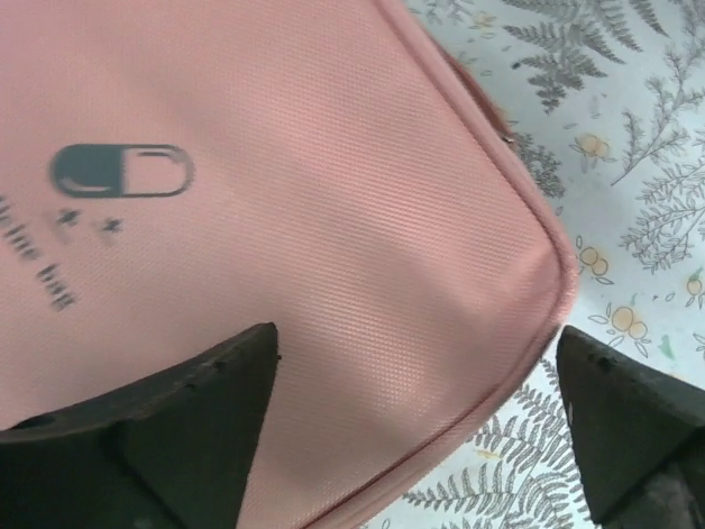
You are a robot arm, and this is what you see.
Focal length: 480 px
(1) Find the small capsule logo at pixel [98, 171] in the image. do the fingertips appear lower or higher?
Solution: lower
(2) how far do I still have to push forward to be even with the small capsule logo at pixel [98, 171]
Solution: roughly 0.038 m
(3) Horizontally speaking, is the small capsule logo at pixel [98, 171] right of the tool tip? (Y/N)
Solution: N
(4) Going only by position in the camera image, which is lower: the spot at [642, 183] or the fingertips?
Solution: the fingertips
